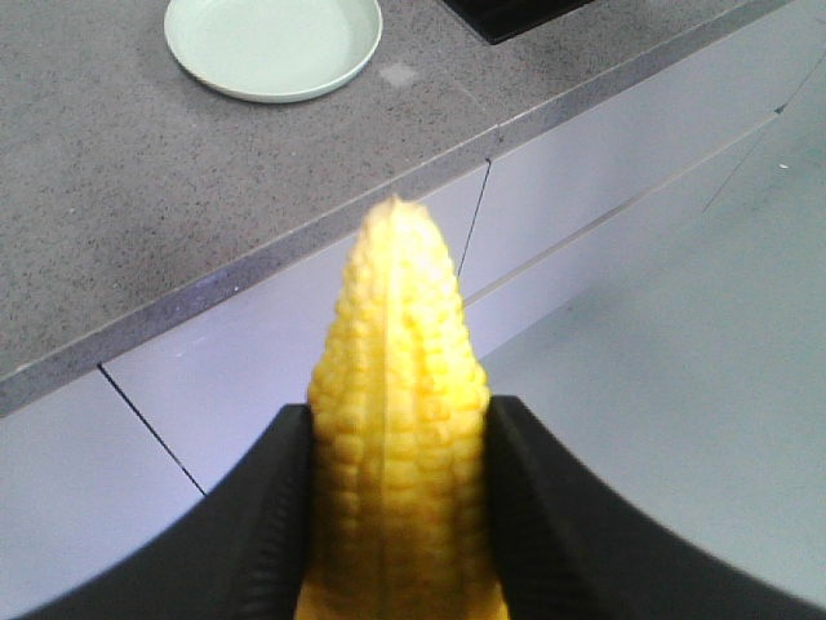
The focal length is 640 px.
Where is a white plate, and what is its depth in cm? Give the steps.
Position in the image: (260, 51)
Edges: (172, 51), (373, 51)
Span in pixels = 373 - 172 = 201 px
Real span ~ 17.7 cm
Distance = focal length * real span / span in pixels = 640 * 17.7 / 201 = 56.4 cm
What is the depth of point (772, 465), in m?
1.327
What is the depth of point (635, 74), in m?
0.672
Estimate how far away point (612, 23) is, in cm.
66.5
